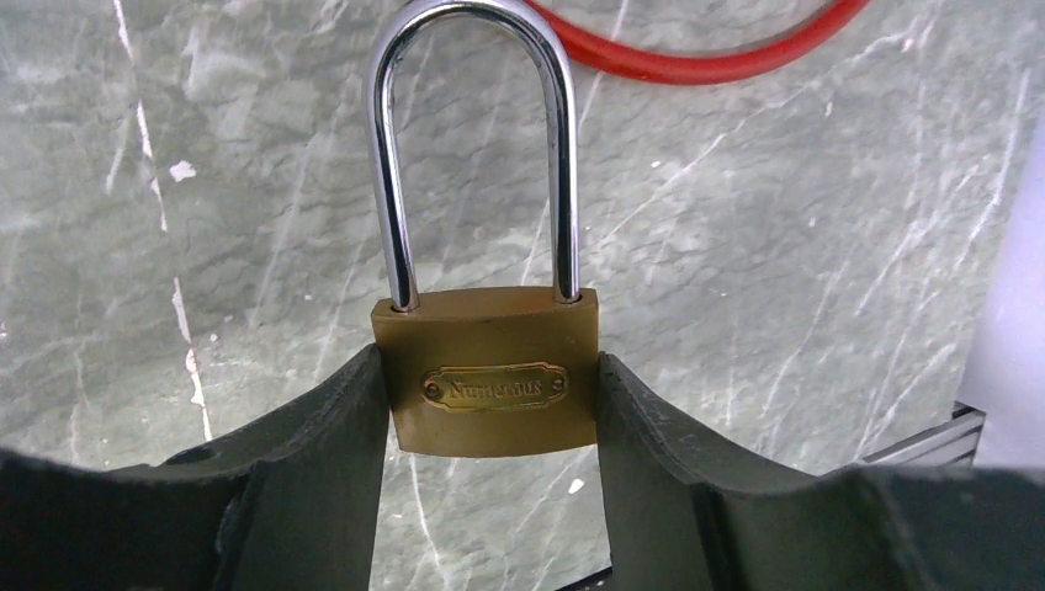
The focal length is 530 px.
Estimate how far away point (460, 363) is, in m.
0.133
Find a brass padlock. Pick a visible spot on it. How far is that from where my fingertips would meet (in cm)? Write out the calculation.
Where the fingertips would meet: at (499, 361), depth ≈ 14.9 cm
Brass padlock: at (491, 347), depth ≈ 13.1 cm
Forward = object depth − fingertip depth = 13.1 − 14.9 = -1.8 cm
Right of the fingertips ≈ -0.1 cm
Down from the fingertips ≈ -0.5 cm
Straight-line distance = √(forward² + right² + down²) = √((-1.8)² + (-0.1)² + (-0.5)²) = 1.9 cm
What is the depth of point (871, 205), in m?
0.354
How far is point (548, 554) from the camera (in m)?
0.310
